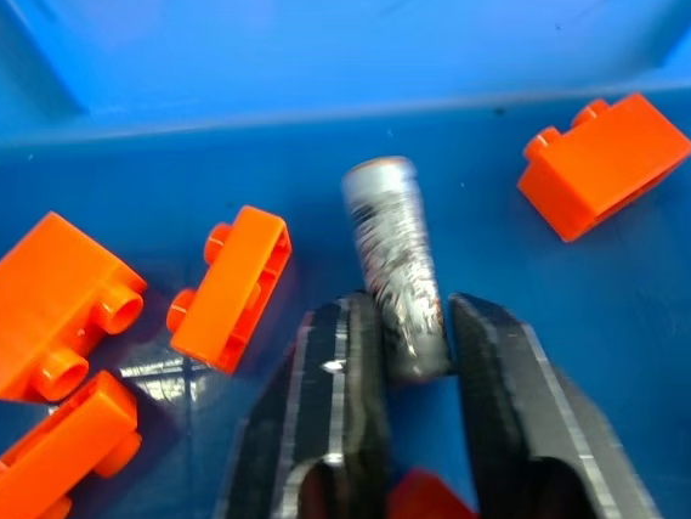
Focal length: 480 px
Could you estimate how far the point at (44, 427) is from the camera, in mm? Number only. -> 81
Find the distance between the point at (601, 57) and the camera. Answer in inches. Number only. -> 4.6
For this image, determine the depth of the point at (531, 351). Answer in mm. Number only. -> 71
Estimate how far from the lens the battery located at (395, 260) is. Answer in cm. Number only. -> 9.3
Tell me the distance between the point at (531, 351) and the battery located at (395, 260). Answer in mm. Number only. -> 32
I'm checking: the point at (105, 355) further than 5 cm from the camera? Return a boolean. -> true
